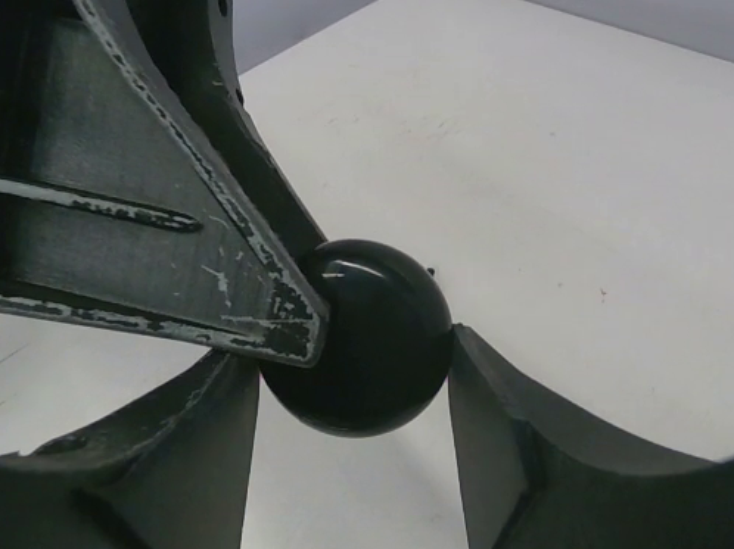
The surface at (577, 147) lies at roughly 48 cm from the camera.
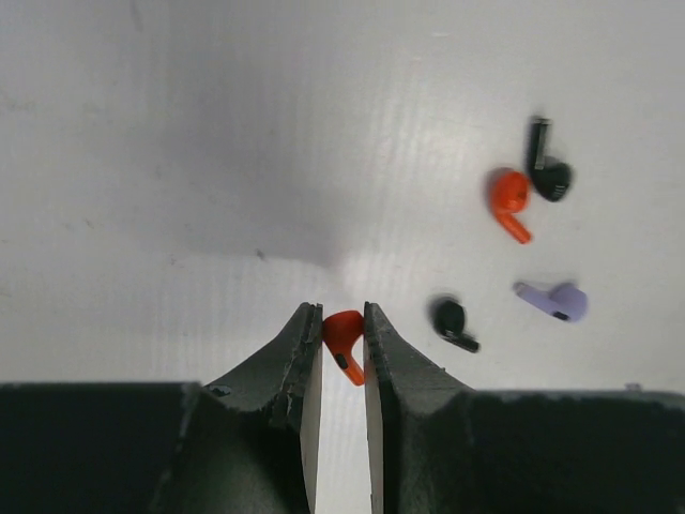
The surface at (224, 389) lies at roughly 7 cm from the camera.
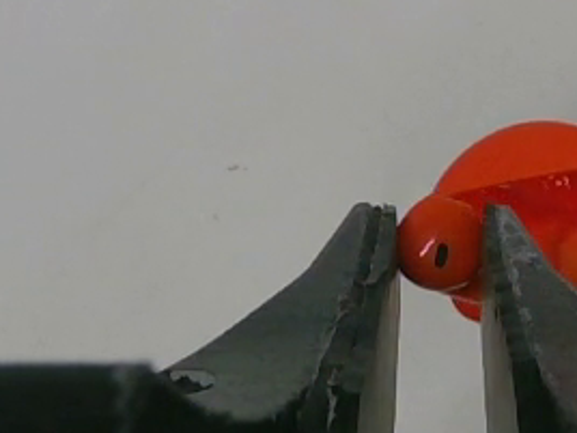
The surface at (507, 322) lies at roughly 10 cm from the camera.
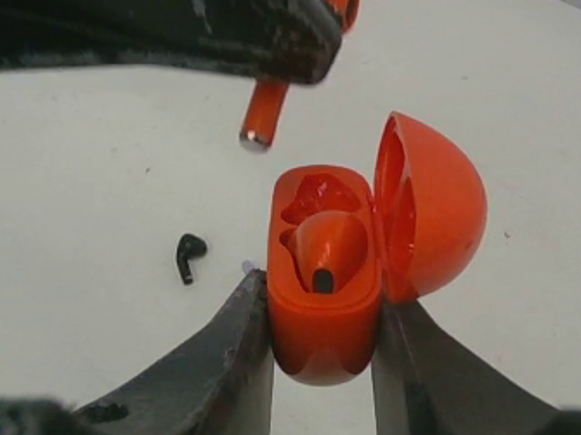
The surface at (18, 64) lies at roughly 10 cm from the camera.
